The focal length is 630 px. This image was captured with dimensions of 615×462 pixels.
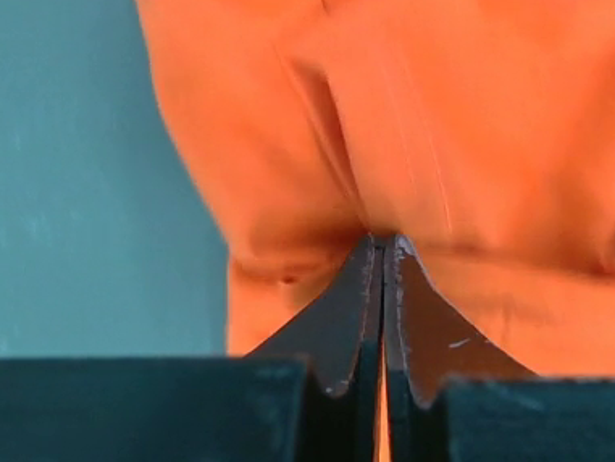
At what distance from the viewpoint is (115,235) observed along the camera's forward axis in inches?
6.23

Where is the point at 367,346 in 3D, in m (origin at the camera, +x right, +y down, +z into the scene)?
(0.008, 0.015, 0.086)

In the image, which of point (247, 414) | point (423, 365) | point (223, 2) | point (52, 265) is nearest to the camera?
point (247, 414)

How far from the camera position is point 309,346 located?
3.39 inches

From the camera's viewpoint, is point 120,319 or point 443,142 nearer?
point 443,142

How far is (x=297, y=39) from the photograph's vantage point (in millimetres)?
135

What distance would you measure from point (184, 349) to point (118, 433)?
13.8 centimetres

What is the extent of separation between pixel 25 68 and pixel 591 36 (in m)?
0.13

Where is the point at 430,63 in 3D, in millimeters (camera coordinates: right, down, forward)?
(28, -38, 138)

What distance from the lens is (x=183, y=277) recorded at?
6.43 inches

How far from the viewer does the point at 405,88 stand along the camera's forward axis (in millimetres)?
137

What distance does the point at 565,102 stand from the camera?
144 mm

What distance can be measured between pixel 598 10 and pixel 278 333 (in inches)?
4.16

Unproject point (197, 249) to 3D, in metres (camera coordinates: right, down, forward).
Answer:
(-0.027, 0.004, 0.161)

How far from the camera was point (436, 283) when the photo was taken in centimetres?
15.0

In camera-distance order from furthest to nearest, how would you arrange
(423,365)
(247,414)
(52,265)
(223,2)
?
(52,265) → (223,2) → (423,365) → (247,414)

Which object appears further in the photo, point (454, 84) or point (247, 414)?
point (454, 84)

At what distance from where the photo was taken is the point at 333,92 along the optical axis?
13.5cm

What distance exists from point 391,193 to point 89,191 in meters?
0.07

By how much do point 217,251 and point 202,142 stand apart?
0.03m

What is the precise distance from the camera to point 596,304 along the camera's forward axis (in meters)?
0.15

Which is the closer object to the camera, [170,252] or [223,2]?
[223,2]

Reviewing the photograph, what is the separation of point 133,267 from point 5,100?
0.05 meters
